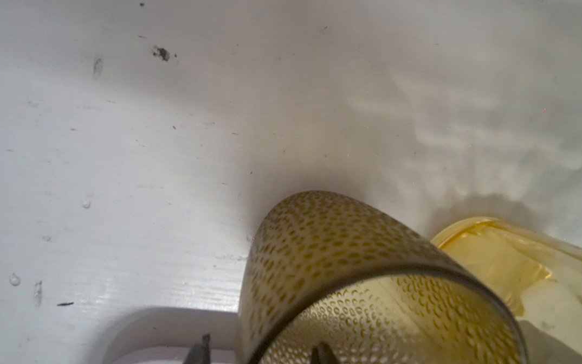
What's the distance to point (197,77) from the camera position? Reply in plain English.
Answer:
I'd estimate 0.133 m.
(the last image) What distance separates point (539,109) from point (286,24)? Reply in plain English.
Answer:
Roughly 0.116 m.
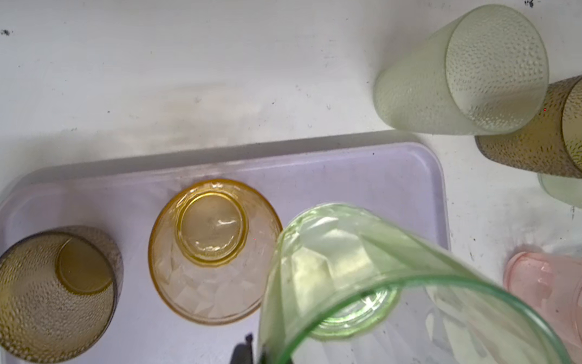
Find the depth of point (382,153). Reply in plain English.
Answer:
About 0.349 m.
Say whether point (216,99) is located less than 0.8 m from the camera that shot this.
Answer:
yes
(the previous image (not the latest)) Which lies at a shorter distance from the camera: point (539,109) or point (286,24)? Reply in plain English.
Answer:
Pretty sure it's point (286,24).
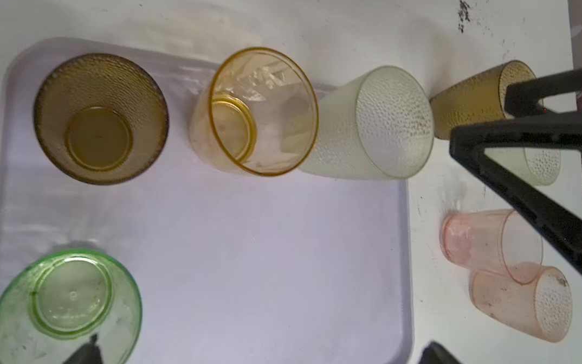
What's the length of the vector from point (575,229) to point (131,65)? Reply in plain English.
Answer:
I get 0.232 m.
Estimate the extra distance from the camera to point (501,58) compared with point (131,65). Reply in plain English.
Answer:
0.341 m more distance.
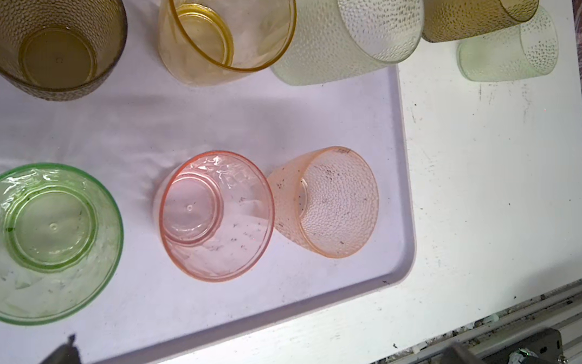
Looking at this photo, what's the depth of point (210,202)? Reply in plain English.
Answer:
Its depth is about 0.293 m.
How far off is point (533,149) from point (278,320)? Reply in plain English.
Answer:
Just about 0.439 m.
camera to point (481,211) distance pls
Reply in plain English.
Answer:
Roughly 0.481 m from the viewpoint.
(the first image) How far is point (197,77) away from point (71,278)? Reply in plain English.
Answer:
Approximately 0.095 m.
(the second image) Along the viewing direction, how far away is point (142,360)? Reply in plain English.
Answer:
0.302 m from the camera.
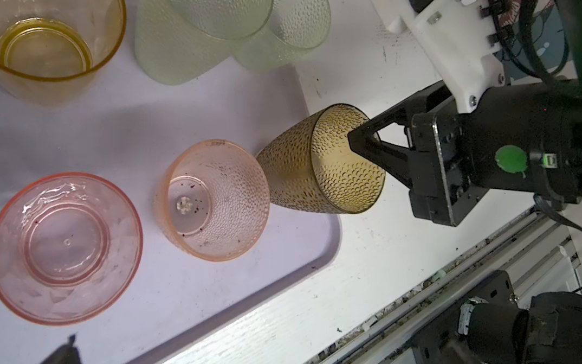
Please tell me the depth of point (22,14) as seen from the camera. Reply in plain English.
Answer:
Its depth is about 0.231 m.
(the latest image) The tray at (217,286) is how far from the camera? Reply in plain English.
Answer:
That's 0.311 m.
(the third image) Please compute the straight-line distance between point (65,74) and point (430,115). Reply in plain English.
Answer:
Close to 0.258 m.
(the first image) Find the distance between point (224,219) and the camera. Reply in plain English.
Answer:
It's about 0.154 m away.
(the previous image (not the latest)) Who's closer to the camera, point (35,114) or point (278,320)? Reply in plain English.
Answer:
It's point (35,114).
